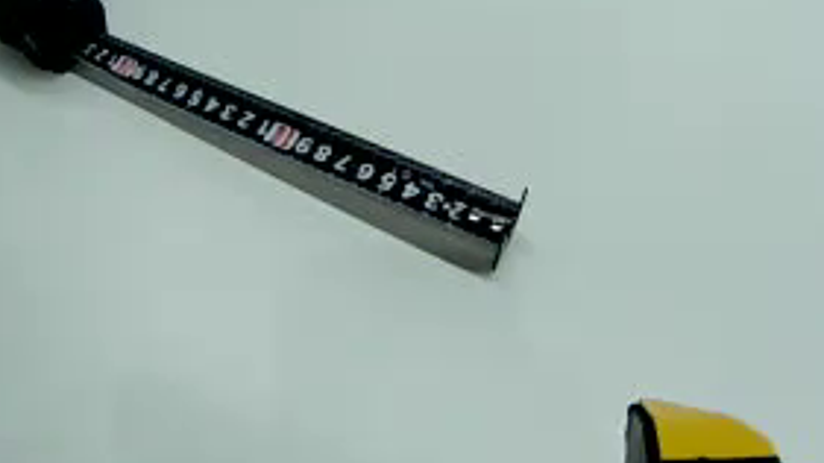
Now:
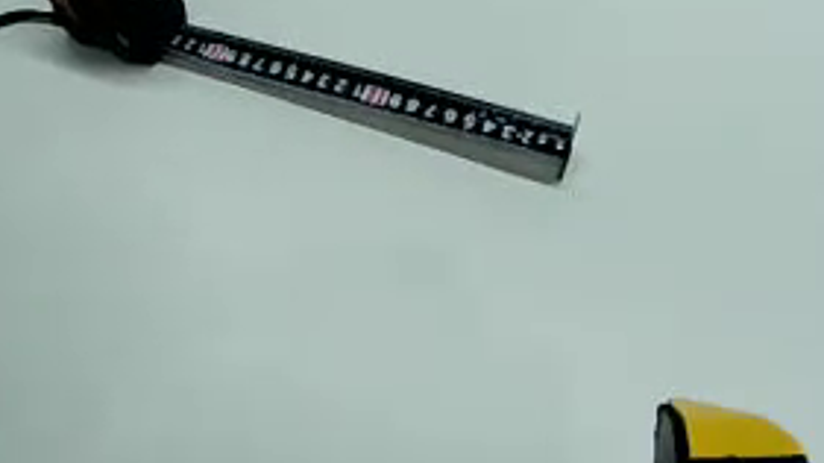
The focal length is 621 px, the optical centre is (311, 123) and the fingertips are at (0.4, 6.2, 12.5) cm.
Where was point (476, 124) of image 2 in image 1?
[395, 186]
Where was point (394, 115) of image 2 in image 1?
[299, 164]
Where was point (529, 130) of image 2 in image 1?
[460, 201]
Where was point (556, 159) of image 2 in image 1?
[490, 242]
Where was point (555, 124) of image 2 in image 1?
[496, 198]
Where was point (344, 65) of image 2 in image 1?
[253, 97]
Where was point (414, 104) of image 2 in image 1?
[326, 151]
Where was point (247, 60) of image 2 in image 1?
[154, 79]
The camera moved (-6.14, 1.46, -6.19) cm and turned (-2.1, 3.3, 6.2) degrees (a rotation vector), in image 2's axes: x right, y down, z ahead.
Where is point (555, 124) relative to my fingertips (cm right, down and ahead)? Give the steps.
Same point in image 1: (496, 198)
Lens distortion: too large to triangulate
Depth by eye ≈ 28.6 cm
Right of the camera ≈ 11.9 cm
Down from the camera ≈ 0.0 cm
Offset = (right, down, depth) - fingertips = (11.9, 0.0, 28.6) - (0.4, 6.2, 12.5) = (11.5, -6.2, 16.1) cm
If I closed now, would that point be between the fingertips? no
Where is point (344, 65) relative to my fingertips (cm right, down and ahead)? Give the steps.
Same point in image 1: (253, 97)
Lens distortion: small
With the camera's turn undone = (253, 97) rotated by (2.1, -3.3, -6.2) degrees = (213, 82)
Disparity in x = 213 - 344 = -131 px
Pixels from centre = 213 - 311 = -98 px
Depth = (focal length * move right - pixels from centre * move ahead) / disparity = (621 * (-6.14) - (-98) * (-6.19)) / (-131) = (-3812.94 - 606.62) / (-131) = -4419.56 / (-131) = 33.7 cm
Right of the camera = (x - centre x) * depth / focal length = (344 - 311) * 33.7 / 621 = 1.8 cm
Down from the camera = (y - centre y) * depth / focal length = (65 - 123) * 33.7 / 621 = -3.1 cm
Offset = (right, down, depth) - fingertips = (1.8, -3.1, 33.7) - (0.4, 6.2, 12.5) = (1.4, -9.3, 21.2) cm
If I closed now, would that point be between the fingertips? no
